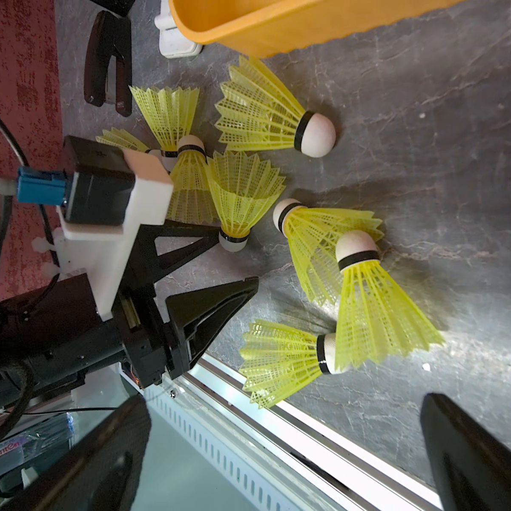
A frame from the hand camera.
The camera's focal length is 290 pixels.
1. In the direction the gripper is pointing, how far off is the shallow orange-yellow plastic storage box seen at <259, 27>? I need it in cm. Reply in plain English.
14.1cm or so.
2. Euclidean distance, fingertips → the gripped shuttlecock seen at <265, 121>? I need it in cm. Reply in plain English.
16.8cm from the fingertips.
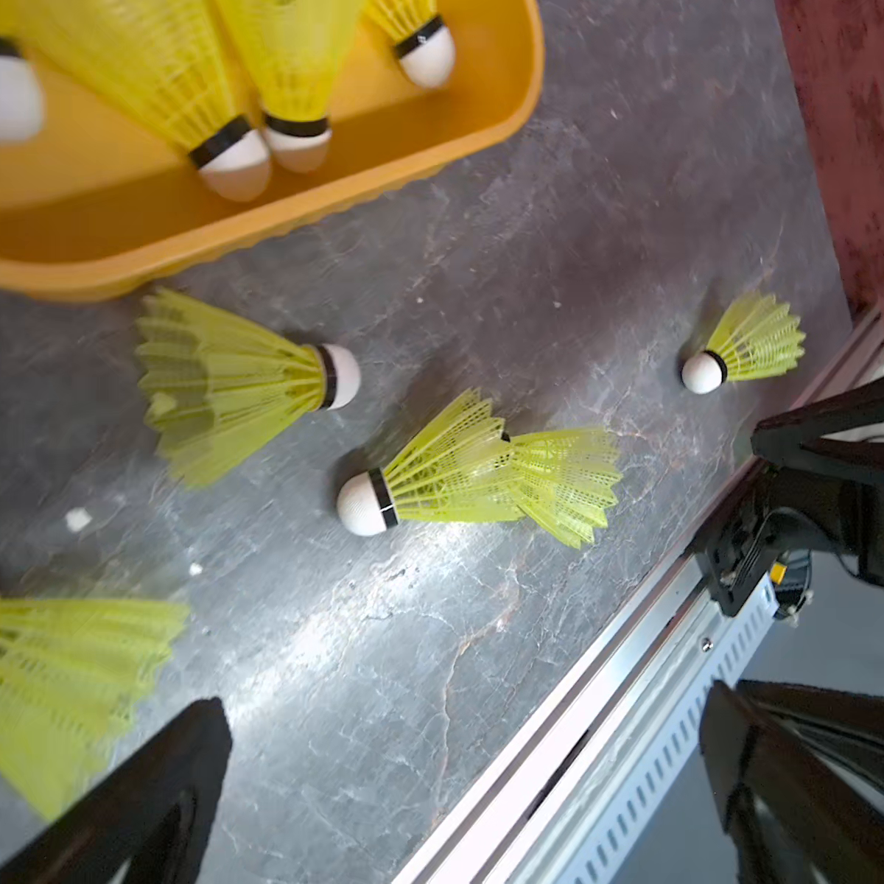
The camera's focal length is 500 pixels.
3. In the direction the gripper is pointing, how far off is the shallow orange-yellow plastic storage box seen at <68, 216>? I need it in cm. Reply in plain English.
13.1cm or so.
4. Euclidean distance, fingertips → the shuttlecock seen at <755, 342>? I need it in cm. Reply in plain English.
35.2cm from the fingertips.
